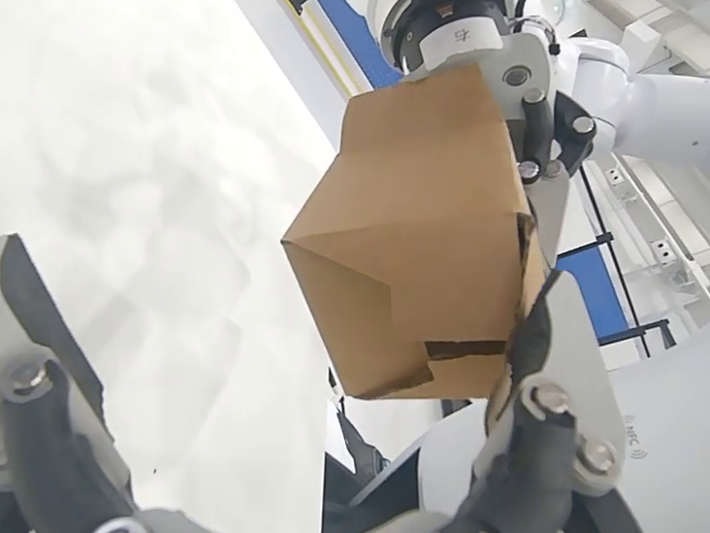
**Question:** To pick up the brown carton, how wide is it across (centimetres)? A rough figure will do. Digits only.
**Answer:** 8

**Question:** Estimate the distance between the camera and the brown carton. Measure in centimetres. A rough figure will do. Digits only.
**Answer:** 14

